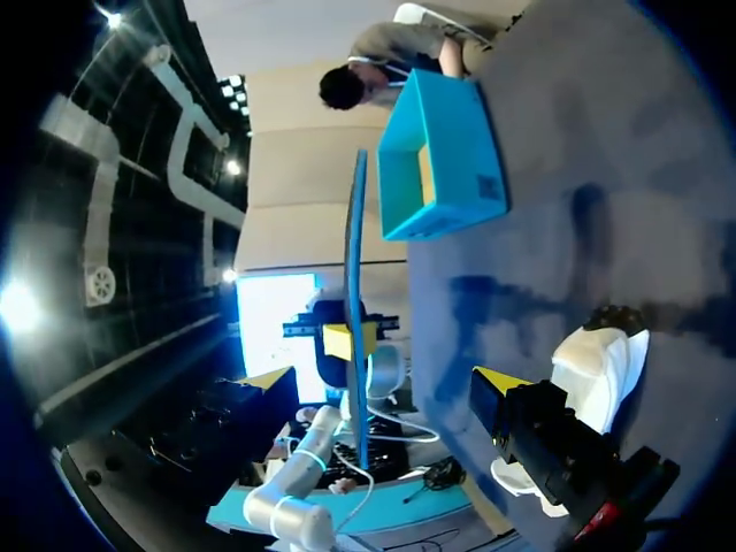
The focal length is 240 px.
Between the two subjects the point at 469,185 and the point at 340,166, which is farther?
the point at 340,166

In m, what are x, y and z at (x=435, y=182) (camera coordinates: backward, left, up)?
(-0.327, -0.074, 0.147)

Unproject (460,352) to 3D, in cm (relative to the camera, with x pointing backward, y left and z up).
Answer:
(-56.1, -18.7, -17.2)

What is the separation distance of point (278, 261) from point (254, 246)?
293 mm

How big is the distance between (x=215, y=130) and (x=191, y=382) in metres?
5.469

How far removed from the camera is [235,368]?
4784mm

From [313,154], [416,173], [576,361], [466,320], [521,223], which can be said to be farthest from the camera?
[313,154]

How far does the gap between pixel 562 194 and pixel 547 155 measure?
6.4cm

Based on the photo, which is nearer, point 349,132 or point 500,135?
point 500,135

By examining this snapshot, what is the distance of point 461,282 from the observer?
21.35 inches

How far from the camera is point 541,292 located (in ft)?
1.002

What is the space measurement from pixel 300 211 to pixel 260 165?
0.676 meters

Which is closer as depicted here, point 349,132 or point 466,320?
point 466,320

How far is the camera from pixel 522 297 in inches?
13.66

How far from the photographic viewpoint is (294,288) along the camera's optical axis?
177.2 cm

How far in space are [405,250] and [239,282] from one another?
1.401m

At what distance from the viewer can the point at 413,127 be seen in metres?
0.541

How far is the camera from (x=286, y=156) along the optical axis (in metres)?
2.002

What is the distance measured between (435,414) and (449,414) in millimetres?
123

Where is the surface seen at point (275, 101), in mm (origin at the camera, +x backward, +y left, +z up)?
(-1601, 1006, 1669)

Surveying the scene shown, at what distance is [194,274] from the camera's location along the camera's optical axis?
3.960 metres

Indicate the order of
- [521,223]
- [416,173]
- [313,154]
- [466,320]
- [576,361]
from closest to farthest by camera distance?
[576,361], [521,223], [466,320], [416,173], [313,154]

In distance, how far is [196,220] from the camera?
3.862 meters
